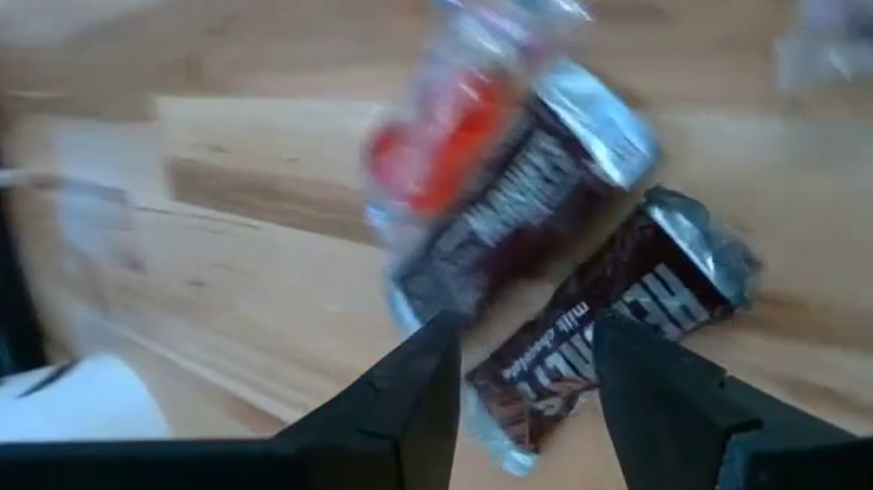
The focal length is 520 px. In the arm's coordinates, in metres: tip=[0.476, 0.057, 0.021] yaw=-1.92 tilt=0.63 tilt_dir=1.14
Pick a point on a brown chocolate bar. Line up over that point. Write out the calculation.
Brown chocolate bar: pixel (670, 272)
Where the gripper would land: (567, 307)
Error right in the picture ≈ 0.022 m
Error up in the picture ≈ 0.013 m
Picture right, in the arm's axes = (cos(yaw), sin(yaw)) = (cos(-1.92), sin(-1.92)) = (-0.342, -0.940)
Picture up, in the arm's axes = (-sin(yaw), cos(yaw)) = (0.940, -0.342)
Move = error right × picture right + error up × picture up = 0.022 × (-0.342, -0.940) + 0.013 × (0.940, -0.342) = (0.005, -0.025) m
Goal = tip + move = (0.476, 0.057) + (0.005, -0.025) = (0.481, 0.032) m
Distance to move = √(0.005² + (-0.025)²) = 0.025 m
Lined up to begin with (within 0.02 m)? 0.025 ≥ 0.02, so no
